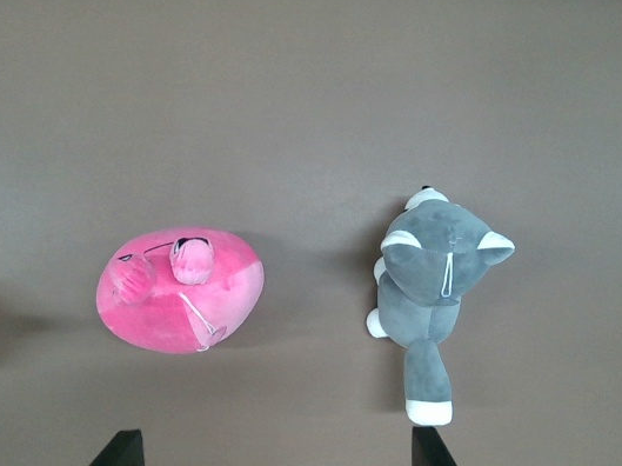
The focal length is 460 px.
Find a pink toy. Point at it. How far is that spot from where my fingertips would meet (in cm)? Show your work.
Where the fingertips would meet: at (278, 436), depth ≈ 16.4 cm
Pink toy: at (180, 290), depth ≈ 45.4 cm
Forward = object depth - fingertip depth = 45.4 - 16.4 = 29.0 cm
Right of the fingertips ≈ -11.7 cm
Down from the fingertips ≈ -4.0 cm
Total distance = √(forward² + right² + down²) = √(29.0² + (-11.7)² + (-4.0)²) = 31.5 cm
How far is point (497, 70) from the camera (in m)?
0.611
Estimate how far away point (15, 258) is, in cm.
59.8
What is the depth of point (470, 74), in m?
0.610
